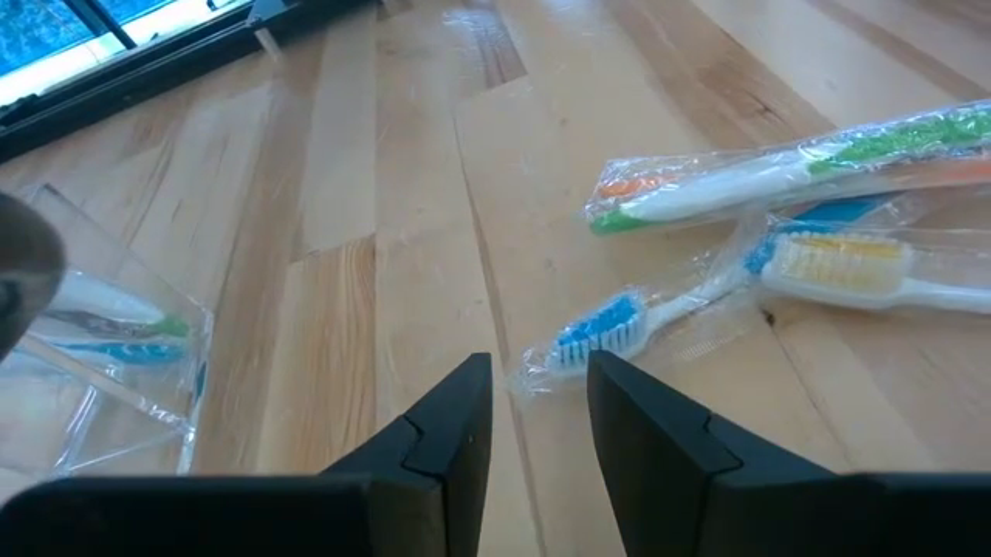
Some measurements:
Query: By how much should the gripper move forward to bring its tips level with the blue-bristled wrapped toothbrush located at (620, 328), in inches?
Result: 1.2
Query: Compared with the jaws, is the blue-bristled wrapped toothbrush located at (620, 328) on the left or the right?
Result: right
